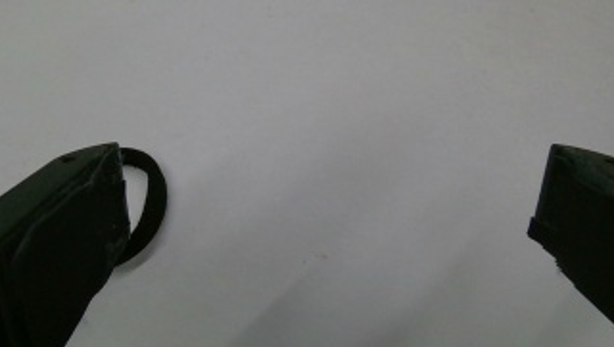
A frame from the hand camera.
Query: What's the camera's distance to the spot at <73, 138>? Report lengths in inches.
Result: The depth is 6.8 in.
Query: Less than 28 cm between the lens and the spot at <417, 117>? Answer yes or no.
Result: Yes
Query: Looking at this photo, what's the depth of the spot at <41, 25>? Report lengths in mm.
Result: Close to 209 mm.
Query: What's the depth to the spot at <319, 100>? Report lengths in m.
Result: Approximately 0.178 m.
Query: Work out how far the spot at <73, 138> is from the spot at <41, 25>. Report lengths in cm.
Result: It comes to 8.2 cm.
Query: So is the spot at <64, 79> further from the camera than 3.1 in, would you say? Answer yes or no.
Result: Yes
